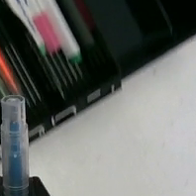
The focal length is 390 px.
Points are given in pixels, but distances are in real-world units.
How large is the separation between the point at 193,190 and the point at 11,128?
27.9 centimetres

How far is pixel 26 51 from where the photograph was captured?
0.301 m

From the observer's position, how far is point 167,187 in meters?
0.363

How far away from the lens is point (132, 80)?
0.349 m

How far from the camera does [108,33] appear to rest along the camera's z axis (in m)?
0.327

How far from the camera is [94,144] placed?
1.094 ft

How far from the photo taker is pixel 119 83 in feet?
0.944

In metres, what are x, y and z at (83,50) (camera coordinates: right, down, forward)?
(-0.012, -0.038, 0.316)

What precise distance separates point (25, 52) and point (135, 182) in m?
0.149

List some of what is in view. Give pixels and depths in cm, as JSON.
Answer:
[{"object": "thin translucent blue pen", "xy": [13, 154], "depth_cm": 13.3}]

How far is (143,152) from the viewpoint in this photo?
35.3cm

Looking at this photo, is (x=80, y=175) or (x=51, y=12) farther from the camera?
(x=80, y=175)

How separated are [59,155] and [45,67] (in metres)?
0.073

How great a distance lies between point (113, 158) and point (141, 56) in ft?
0.298

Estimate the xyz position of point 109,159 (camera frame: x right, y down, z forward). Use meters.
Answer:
(0.009, 0.053, 0.339)

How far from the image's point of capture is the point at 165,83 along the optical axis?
363mm
